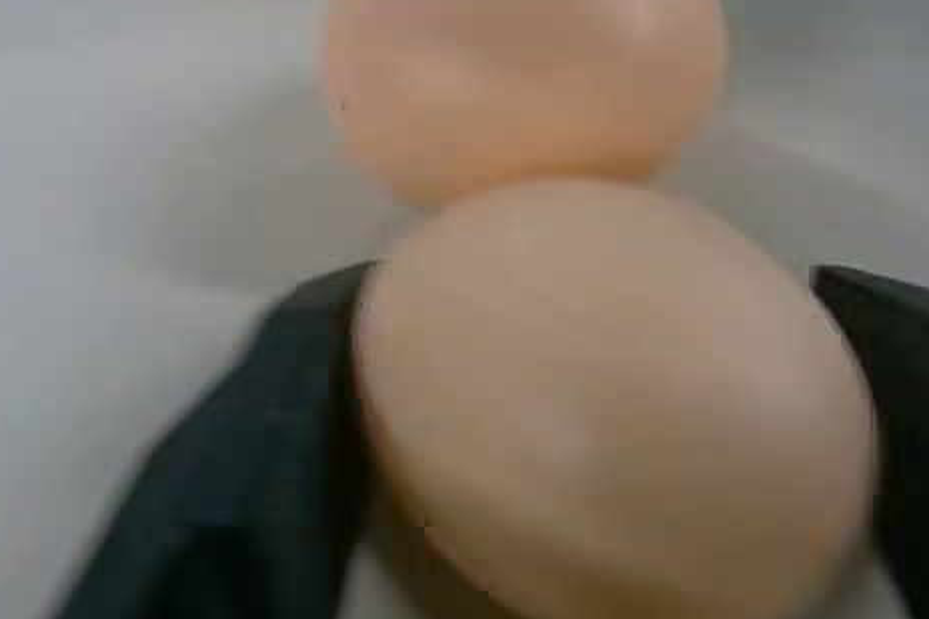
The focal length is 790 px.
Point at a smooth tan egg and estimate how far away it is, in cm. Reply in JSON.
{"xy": [621, 417], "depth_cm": 6.6}
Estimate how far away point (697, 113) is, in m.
0.097
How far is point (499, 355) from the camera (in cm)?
6.9
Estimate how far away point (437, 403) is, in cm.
7.0
